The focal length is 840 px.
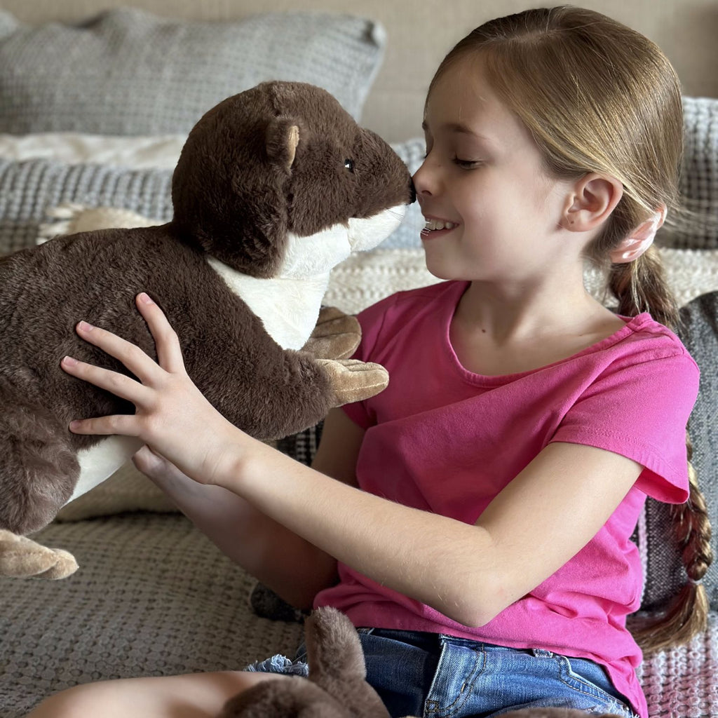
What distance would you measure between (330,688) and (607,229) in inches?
22.7

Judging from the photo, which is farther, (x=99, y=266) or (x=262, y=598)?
(x=262, y=598)

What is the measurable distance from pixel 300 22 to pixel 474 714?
1343 mm

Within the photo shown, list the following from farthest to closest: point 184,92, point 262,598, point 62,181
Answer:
point 184,92 → point 62,181 → point 262,598

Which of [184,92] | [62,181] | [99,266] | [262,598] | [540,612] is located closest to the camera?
[99,266]

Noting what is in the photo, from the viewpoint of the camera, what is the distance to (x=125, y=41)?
5.45 ft

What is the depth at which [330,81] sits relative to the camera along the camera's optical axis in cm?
163

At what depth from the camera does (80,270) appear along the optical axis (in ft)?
2.17

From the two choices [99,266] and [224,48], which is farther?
[224,48]

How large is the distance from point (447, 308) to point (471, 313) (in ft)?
0.10

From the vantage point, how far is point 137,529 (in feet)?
4.00

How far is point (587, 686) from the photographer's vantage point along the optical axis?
2.63 ft

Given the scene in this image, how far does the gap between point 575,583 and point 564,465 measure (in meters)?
0.14

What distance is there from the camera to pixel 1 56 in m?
1.68

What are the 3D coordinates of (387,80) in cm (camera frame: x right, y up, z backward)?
(6, 58, -176)

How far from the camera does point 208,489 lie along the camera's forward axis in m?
0.96

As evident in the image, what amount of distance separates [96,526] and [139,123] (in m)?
0.78

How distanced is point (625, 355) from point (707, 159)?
63 cm

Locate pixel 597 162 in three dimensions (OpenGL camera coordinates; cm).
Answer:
(24, 20, -86)

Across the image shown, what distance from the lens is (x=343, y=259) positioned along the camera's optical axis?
0.74 m

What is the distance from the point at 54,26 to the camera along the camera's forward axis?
1.75m

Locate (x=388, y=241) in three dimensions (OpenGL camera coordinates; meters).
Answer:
(0.05, 0.19, -1.37)

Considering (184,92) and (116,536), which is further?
(184,92)
